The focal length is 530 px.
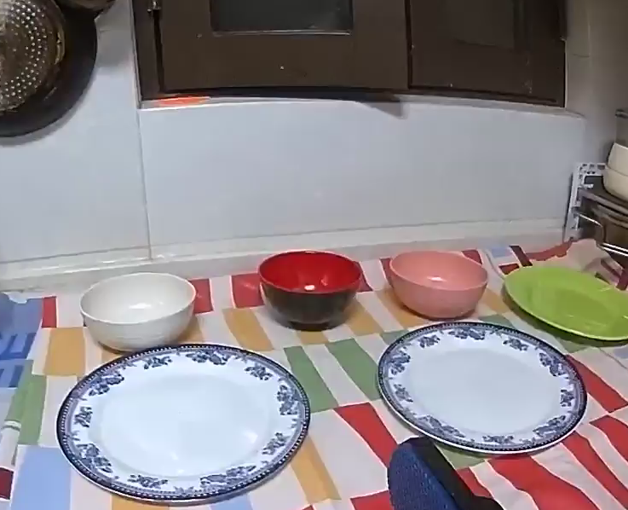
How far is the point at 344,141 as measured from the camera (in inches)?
28.07

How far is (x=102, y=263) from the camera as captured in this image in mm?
656

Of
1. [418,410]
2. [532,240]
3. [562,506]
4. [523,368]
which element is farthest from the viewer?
[532,240]

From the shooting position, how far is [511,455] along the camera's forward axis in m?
0.405

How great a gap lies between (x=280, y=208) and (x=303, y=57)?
0.681 feet

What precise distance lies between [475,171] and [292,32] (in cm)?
35.1

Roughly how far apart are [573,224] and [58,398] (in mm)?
855

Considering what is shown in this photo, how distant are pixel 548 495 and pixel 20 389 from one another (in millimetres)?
487

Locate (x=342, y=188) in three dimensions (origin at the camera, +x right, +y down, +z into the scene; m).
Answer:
(0.043, -0.093, 0.735)

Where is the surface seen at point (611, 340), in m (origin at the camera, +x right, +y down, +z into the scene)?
(0.396, 0.098, 0.599)

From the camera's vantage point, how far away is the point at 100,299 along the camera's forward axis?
1.840 ft

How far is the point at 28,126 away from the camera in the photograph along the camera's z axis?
55.6cm

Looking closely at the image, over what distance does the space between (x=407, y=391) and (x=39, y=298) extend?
0.475 m

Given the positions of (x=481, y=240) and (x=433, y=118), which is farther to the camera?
(x=481, y=240)

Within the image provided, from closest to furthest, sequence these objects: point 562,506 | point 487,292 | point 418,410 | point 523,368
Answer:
point 562,506, point 418,410, point 523,368, point 487,292

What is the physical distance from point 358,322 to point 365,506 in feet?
0.943

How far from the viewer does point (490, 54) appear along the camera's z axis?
32.17 inches

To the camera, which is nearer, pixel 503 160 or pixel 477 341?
pixel 477 341

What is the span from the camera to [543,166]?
0.842 metres

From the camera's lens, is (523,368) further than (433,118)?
No

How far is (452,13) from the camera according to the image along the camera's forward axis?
2.535 feet

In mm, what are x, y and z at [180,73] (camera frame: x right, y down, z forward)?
(-171, -249, 667)

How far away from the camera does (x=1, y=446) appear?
0.357 meters
